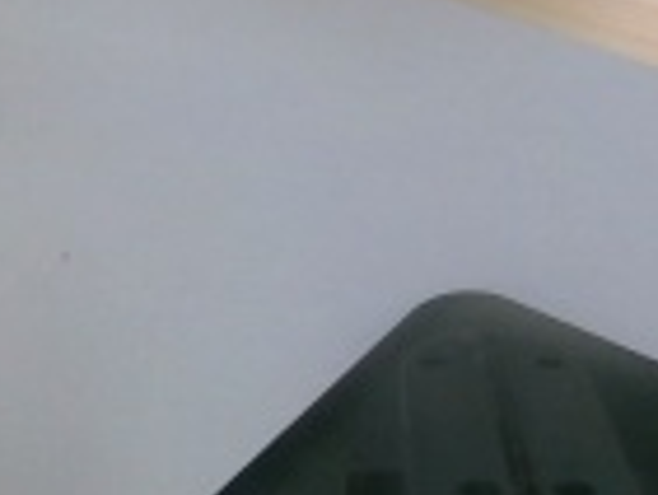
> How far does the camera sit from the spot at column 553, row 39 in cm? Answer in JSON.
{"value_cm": 32.2}
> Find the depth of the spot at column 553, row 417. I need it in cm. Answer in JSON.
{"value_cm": 8.9}
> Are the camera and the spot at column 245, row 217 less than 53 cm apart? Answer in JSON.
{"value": true}
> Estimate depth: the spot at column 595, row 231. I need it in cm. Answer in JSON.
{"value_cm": 24.1}
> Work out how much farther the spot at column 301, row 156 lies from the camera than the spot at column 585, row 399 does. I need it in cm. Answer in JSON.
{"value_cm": 18.4}
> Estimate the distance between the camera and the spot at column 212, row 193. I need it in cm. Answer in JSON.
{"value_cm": 26.4}
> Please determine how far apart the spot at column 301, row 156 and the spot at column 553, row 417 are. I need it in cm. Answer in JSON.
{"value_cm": 19.3}
